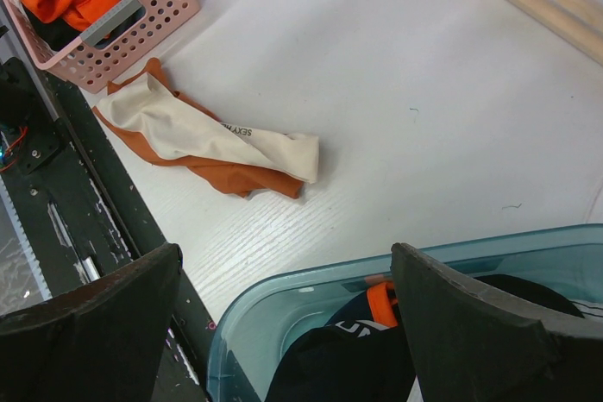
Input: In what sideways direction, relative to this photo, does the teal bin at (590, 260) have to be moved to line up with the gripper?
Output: left
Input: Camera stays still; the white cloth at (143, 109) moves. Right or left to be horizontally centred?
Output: right
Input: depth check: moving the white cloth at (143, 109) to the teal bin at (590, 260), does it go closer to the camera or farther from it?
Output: closer
